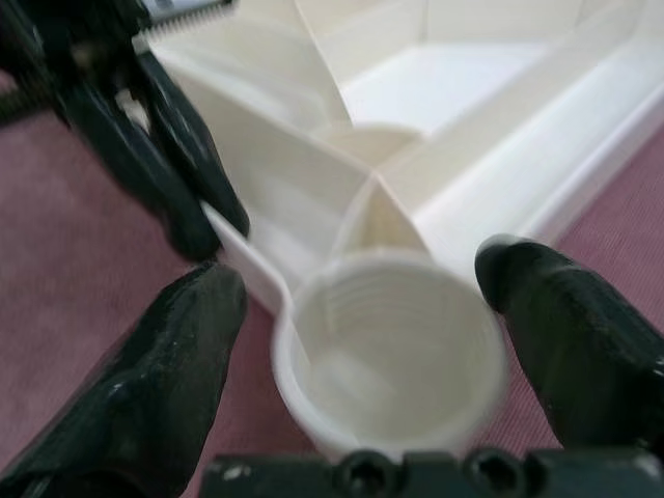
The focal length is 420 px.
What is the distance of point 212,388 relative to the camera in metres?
0.078

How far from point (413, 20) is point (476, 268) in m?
0.318

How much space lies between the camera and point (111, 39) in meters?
0.135

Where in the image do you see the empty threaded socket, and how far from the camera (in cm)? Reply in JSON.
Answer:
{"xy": [399, 342], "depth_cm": 13.1}

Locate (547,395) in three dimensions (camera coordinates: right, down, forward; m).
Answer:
(0.039, 0.030, 0.075)

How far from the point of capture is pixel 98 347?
0.623 ft

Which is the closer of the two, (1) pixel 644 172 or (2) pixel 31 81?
(2) pixel 31 81

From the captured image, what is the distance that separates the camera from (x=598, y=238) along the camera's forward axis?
20.0 centimetres

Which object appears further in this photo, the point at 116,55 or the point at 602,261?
the point at 602,261

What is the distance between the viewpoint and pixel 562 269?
7.9 centimetres

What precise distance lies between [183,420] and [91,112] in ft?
0.350

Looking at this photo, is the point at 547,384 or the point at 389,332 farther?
the point at 389,332

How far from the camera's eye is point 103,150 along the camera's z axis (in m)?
0.133

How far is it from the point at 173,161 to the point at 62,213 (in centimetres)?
16.3

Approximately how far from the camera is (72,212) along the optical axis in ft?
0.863

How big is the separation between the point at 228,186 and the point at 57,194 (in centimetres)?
19.5

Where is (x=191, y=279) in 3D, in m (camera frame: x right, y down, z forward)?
(-0.030, 0.010, 0.087)

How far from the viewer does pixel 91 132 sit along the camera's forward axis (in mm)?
132
